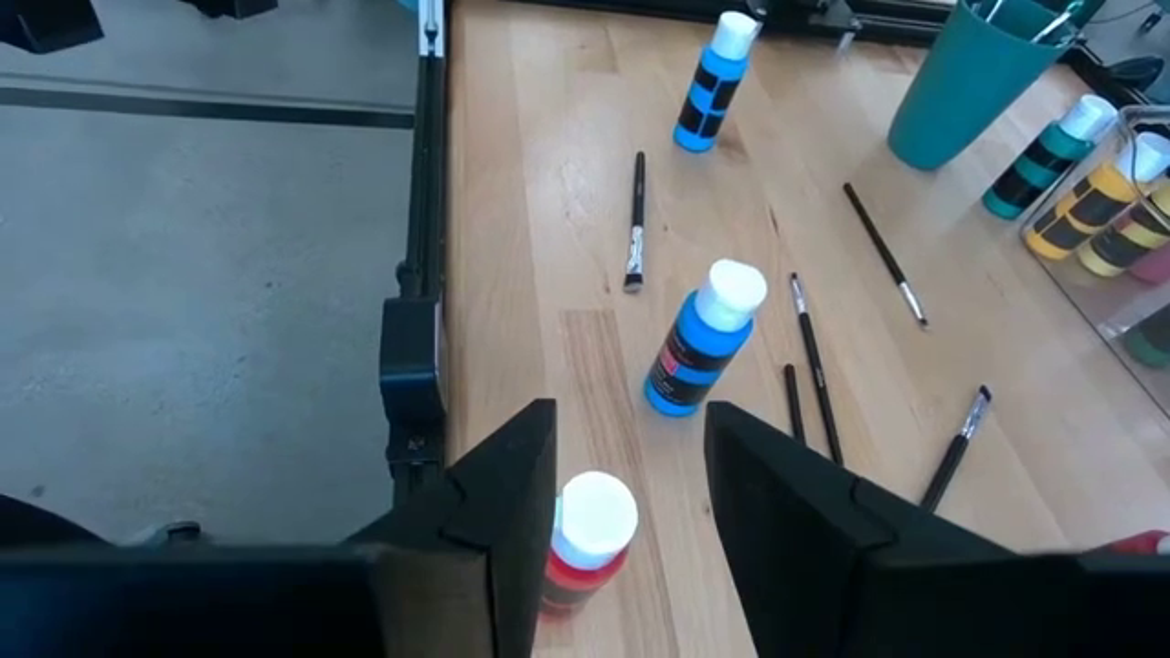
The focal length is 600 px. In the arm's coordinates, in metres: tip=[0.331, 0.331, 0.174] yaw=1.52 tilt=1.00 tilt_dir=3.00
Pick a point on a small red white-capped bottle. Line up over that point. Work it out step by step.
Small red white-capped bottle: pixel (584, 536)
Spot straight below the gripper: (575, 567)
Error right in the image: about 0.002 m
Error up in the image: about 0.006 m
Image right, in the arm's axes = (cos(yaw), sin(yaw)) = (cos(1.52), sin(1.52)) = (0.051, 0.999)
Image up, in the arm's axes = (-sin(yaw), cos(yaw)) = (-0.999, 0.051)
Move = error right * image right + error up * image up = 0.002 * (0.051, 0.999) + 0.006 * (-0.999, 0.051) = (-0.006, 0.002) m
Target = tip + move = (0.331, 0.331) + (-0.006, 0.002) = (0.325, 0.333) m
Length of the move = sqrt((-0.006)^2 + 0.002^2) = 0.006 m
Lined up before the move (within 0.02 m)? 0.006 < 0.02, so yes
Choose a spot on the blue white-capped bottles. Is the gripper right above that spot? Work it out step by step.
Blue white-capped bottles: pixel (697, 342)
Spot straight below the gripper: (575, 567)
Error right in the image: about 0.060 m
Error up in the image: about 0.108 m
Image right, in the arm's axes = (cos(yaw), sin(yaw)) = (cos(1.52), sin(1.52)) = (0.051, 0.999)
Image up, in the arm's axes = (-sin(yaw), cos(yaw)) = (-0.999, 0.051)
Move = error right * image right + error up * image up = 0.060 * (0.051, 0.999) + 0.108 * (-0.999, 0.051) = (-0.105, 0.065) m
Target = tip + move = (0.331, 0.331) + (-0.105, 0.065) = (0.226, 0.396) m
Length of the move = sqrt((-0.105)^2 + 0.065^2) = 0.123 m
Lined up (within 0.02 m)? 0.123 >= 0.02, so no
